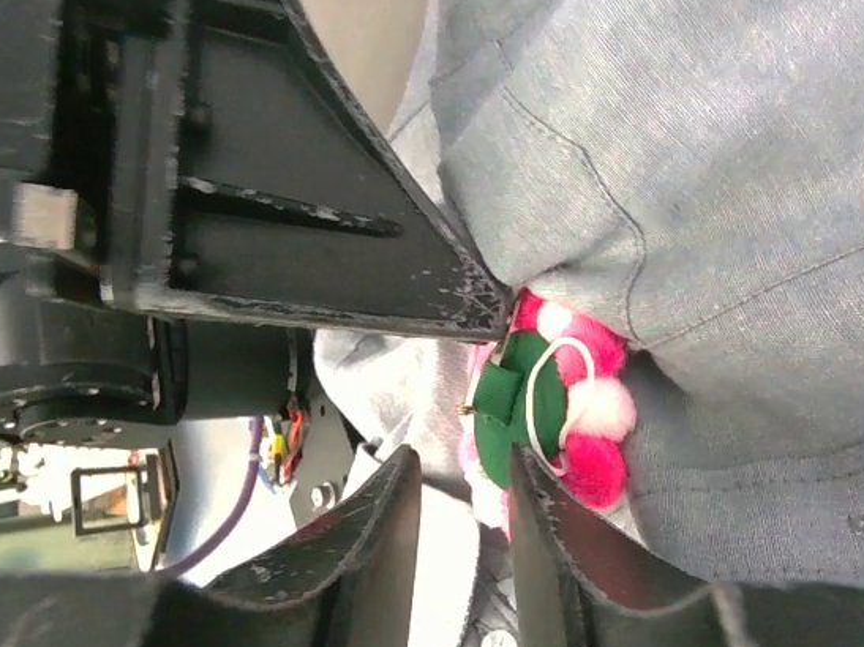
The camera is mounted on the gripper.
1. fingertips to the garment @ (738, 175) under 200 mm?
Yep.
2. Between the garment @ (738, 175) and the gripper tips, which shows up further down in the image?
The gripper tips.
